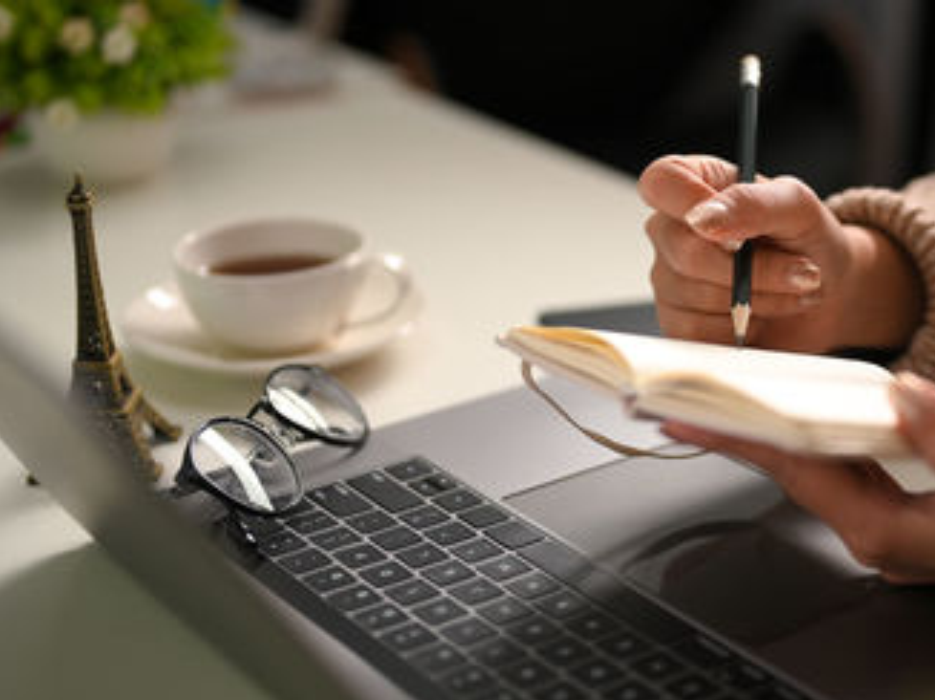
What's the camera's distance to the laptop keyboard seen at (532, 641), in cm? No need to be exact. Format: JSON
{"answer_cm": 79}
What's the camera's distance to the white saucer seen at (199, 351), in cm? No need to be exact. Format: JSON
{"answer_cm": 105}
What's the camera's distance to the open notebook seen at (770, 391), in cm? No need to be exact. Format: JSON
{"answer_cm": 76}
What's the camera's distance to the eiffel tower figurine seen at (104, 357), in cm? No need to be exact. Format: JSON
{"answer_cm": 91}
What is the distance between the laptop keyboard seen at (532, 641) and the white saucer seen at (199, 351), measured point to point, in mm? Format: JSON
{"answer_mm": 336}
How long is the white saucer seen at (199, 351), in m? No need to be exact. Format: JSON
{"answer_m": 0.14}
